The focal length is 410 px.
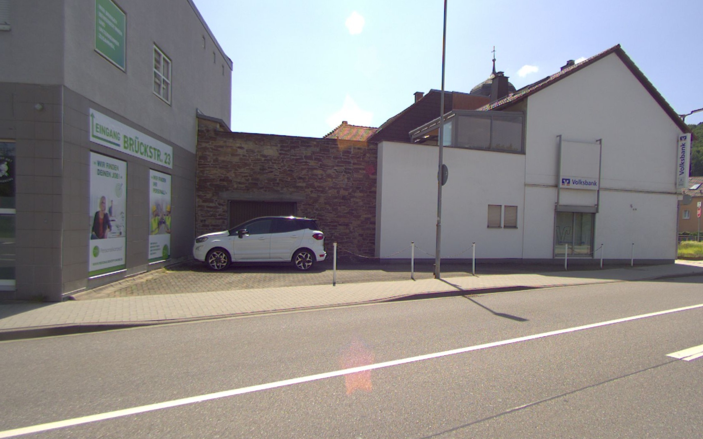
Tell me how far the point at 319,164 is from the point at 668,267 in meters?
14.8

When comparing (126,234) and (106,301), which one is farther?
(126,234)

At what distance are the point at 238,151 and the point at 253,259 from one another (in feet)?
14.7

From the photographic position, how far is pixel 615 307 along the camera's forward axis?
7906 millimetres

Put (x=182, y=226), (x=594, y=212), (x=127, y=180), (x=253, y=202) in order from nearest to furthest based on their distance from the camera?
(x=127, y=180) → (x=182, y=226) → (x=253, y=202) → (x=594, y=212)

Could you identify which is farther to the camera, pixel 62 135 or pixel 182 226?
pixel 182 226

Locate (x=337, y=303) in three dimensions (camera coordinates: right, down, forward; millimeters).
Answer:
(-273, 1586, 8015)

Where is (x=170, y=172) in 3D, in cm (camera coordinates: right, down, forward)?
(-549, -136, 1288)

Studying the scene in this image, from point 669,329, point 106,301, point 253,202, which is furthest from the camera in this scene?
point 253,202

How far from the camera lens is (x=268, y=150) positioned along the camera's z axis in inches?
606

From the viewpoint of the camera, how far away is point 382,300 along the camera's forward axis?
842 cm

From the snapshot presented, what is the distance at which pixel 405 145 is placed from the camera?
15962mm

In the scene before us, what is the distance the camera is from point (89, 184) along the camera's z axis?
854cm

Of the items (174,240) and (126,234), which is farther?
(174,240)

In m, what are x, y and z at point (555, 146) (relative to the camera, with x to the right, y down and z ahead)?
(8.97, -3.07, 17.90)

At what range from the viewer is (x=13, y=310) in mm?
6757

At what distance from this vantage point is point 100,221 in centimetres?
898

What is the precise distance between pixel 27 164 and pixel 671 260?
2457cm

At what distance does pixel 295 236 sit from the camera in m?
12.8

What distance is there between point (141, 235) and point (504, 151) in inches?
546

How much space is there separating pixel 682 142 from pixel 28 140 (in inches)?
968

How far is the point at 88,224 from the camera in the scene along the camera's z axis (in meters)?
8.57

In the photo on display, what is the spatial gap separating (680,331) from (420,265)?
914cm
